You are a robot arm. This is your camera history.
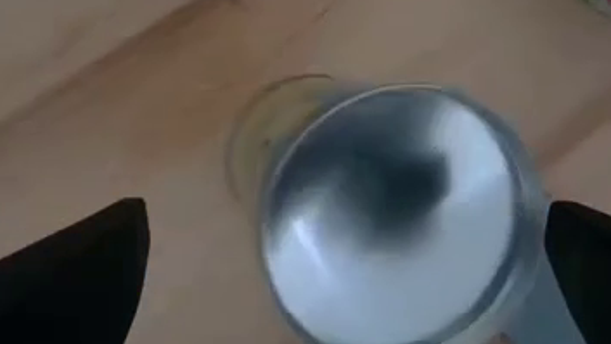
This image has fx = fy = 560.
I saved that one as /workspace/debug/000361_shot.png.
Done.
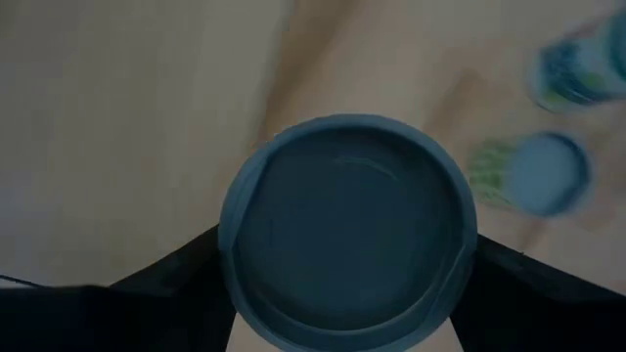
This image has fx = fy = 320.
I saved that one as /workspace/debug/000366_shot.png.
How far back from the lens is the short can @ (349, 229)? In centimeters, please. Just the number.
9.4

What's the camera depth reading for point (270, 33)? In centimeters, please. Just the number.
13.3

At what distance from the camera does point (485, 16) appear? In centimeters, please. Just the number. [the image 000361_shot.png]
22.5

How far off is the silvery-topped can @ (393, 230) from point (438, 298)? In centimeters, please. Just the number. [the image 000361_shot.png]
2.1

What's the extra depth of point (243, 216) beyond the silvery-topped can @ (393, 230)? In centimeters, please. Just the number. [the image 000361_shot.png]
9.5

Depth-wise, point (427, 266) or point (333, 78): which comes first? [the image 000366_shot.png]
point (427, 266)

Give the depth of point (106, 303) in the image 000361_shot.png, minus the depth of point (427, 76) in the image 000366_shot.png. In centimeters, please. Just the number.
-19.4

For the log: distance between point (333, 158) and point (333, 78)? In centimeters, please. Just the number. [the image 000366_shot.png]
21.1

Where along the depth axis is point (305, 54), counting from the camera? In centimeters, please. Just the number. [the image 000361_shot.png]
21.6

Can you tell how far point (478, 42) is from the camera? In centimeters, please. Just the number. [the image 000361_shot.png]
22.7

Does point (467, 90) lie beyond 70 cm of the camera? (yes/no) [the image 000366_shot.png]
No.

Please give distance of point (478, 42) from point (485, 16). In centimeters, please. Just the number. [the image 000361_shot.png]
1.1

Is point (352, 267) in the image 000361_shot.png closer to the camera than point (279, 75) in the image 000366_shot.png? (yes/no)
Yes.

